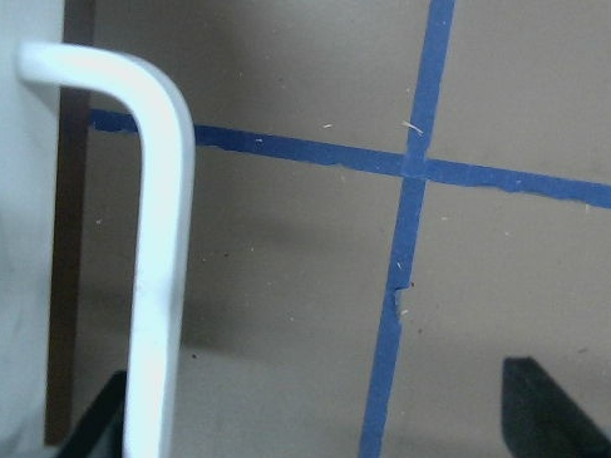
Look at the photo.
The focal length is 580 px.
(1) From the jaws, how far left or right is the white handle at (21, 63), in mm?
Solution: left by 68 millimetres
